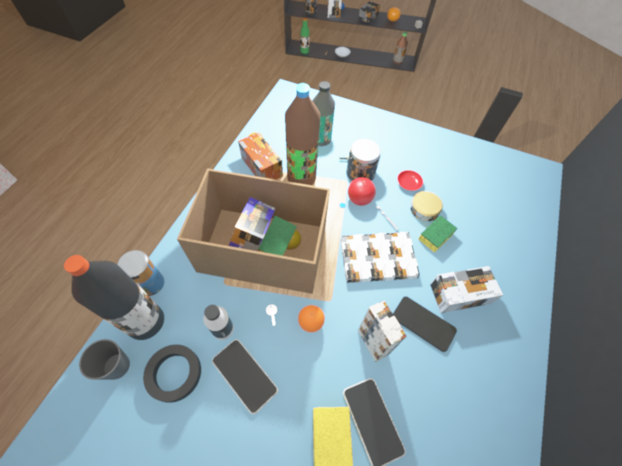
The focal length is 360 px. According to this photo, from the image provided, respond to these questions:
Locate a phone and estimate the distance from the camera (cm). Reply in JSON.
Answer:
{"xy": [245, 376], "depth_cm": 78.3}

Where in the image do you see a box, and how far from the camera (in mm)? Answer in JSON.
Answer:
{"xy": [381, 331], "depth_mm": 696}

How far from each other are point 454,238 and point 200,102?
5.972 ft

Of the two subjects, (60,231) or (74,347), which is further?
(60,231)

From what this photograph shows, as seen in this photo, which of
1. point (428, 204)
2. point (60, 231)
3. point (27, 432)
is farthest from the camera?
point (60, 231)

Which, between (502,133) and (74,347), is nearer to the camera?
(74,347)

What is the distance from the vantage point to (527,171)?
1.118 m

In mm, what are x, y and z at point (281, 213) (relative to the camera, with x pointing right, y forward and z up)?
(-78, 969, 51)

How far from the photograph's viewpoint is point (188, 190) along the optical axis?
1866 millimetres

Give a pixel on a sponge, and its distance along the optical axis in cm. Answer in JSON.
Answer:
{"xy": [437, 233], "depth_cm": 95.6}

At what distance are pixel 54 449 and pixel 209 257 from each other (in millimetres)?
475

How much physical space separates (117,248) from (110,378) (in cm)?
108.6

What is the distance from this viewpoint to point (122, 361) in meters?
0.744

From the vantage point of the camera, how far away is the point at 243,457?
713 mm

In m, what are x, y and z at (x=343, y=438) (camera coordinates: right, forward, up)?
(0.063, 0.702, -0.400)

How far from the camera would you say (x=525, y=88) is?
2370 millimetres

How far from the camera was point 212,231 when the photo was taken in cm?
96.6

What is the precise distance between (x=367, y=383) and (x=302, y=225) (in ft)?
1.407

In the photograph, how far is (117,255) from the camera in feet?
5.461

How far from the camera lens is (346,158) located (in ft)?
3.635
